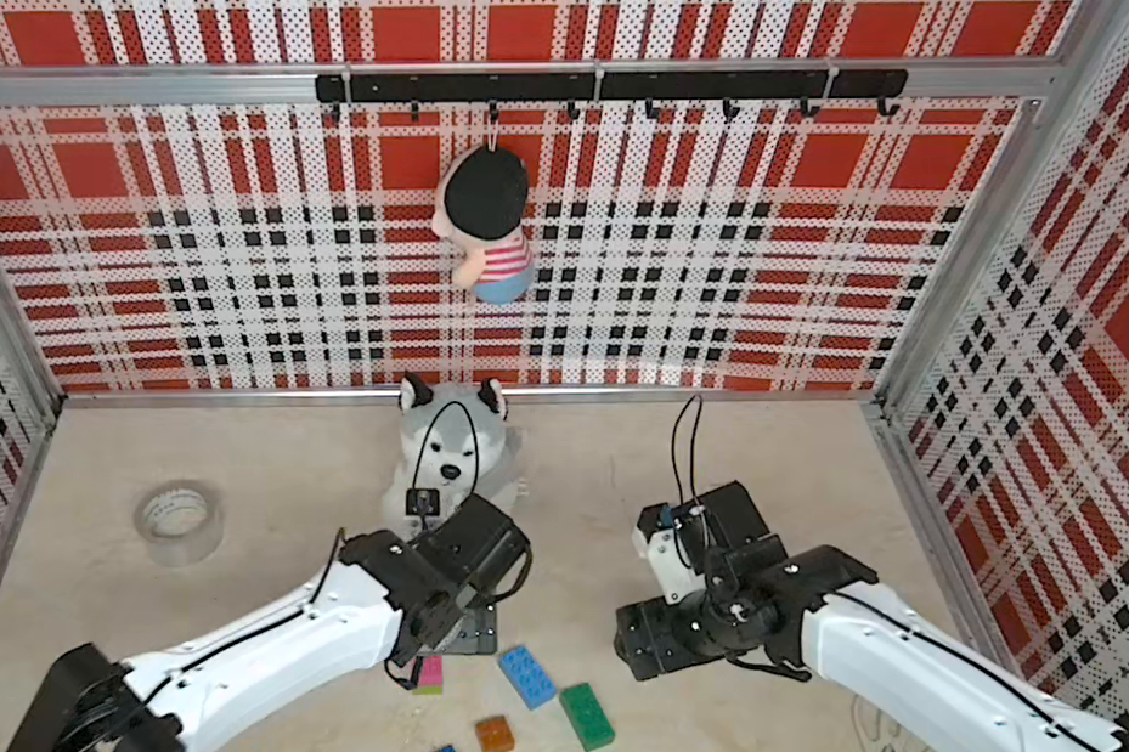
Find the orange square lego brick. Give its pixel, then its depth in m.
(494, 736), 0.911 m
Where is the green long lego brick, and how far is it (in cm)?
(582, 705), 93.6 cm
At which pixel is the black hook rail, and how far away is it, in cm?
(491, 88), 89.9 cm
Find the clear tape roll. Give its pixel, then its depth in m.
(182, 525), 1.093 m
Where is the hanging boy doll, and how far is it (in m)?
(481, 205), 0.949 m
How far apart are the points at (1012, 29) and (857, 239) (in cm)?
26.3
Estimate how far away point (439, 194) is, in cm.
94.5
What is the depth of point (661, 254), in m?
1.124
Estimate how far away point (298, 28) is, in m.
0.888
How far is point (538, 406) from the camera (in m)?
1.307
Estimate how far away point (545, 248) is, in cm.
112.0
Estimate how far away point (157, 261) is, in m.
1.119
